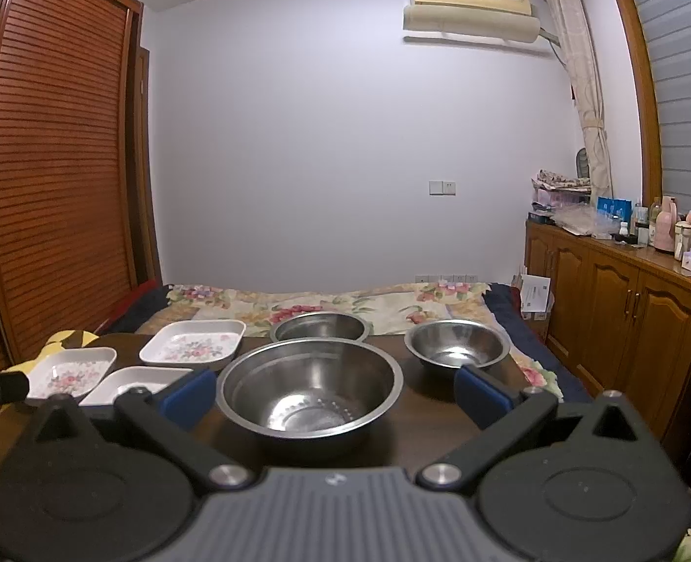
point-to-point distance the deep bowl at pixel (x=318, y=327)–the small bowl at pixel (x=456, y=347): 194 mm
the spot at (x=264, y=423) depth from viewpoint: 340 mm
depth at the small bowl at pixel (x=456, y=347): 465 mm
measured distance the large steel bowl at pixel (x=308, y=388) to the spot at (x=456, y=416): 161 mm
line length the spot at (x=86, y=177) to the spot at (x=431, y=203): 1884 mm
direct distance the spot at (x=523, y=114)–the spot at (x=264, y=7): 1861 mm
